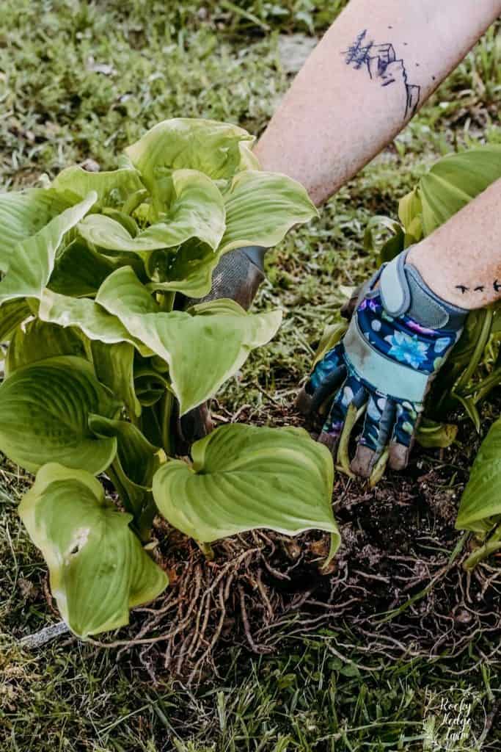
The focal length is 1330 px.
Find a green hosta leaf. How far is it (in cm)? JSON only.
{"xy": [249, 483], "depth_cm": 107.7}
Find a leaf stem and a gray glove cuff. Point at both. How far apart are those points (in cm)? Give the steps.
Leaf stem: pixel (476, 351), depth ≈ 124.2 cm
Gray glove cuff: pixel (416, 297), depth ≈ 121.9 cm
Gap across the image ≈ 7.7 cm
Depth gap = 124.2 - 121.9 = 2.3 cm
Straight-line distance = sqrt(gap across the image^2 + depth gap^2) = sqrt(7.7^2 + 2.3^2) = 8.0 cm
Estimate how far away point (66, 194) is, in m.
1.12
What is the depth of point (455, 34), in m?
1.30
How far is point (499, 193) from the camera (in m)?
1.20
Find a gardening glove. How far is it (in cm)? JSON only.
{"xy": [383, 366], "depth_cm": 124.5}
